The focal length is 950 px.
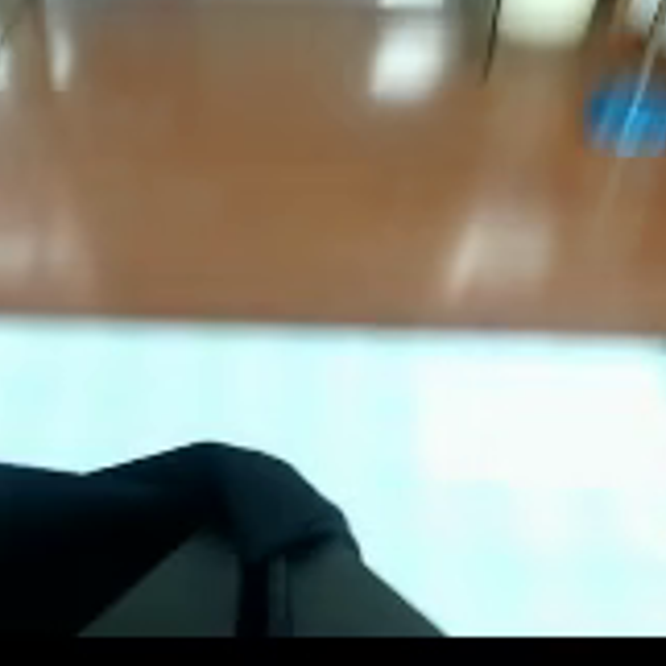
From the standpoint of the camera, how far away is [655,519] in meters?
0.76

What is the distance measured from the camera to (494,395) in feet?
2.72

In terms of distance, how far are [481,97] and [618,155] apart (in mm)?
174

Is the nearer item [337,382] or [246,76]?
[337,382]

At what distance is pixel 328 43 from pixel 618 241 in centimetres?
46.5

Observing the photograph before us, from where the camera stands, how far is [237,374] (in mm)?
830

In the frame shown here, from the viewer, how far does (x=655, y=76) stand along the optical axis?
1.18 m

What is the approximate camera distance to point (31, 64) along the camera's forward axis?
115.8 centimetres

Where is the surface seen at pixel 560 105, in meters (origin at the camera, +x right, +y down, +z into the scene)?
(0.264, -0.266, 1.139)

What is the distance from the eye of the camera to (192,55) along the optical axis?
118.2 centimetres

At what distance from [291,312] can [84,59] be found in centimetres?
50.3

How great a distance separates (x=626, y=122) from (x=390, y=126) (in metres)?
0.27

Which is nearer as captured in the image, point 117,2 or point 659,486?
point 659,486

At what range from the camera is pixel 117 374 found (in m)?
0.82

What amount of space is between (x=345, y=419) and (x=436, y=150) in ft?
1.31

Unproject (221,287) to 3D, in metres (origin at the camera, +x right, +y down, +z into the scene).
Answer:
(-0.108, -0.044, 0.911)

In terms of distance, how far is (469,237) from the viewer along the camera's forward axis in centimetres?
97.4

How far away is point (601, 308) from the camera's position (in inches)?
36.04

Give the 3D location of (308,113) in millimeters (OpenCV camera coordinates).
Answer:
(-29, -256, 1108)

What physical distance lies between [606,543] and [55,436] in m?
0.44

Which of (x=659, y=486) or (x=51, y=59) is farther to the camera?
(x=51, y=59)
